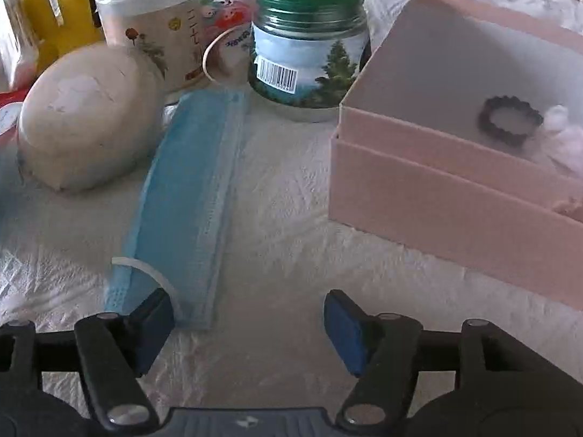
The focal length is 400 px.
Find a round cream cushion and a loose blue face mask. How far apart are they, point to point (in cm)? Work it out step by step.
Round cream cushion: at (85, 118), depth ≈ 21.3 cm
Loose blue face mask: at (188, 188), depth ≈ 20.6 cm
Gap across the image ≈ 7.4 cm
Depth gap = 21.3 − 20.6 = 0.7 cm
Straight-line distance = √(gap across the image² + depth gap²) = √(7.4² + 0.7²) = 7.4 cm
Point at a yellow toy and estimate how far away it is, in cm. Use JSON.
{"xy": [72, 12], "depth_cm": 29.1}
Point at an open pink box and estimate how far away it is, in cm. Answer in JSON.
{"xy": [505, 157], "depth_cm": 12.7}
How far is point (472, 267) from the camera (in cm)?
16.6
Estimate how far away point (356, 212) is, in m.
0.185
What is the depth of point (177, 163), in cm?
21.8
